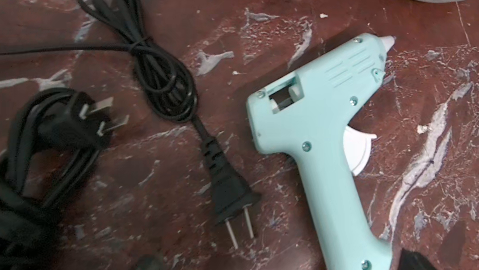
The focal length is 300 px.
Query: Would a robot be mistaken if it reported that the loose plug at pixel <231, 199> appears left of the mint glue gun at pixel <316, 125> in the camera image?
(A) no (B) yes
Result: A
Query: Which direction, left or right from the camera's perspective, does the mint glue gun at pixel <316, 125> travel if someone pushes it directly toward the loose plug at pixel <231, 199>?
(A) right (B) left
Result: B
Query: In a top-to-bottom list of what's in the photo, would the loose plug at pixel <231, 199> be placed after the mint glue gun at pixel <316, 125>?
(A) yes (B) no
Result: A
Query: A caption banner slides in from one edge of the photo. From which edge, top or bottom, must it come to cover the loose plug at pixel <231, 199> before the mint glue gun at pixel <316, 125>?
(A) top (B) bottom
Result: B
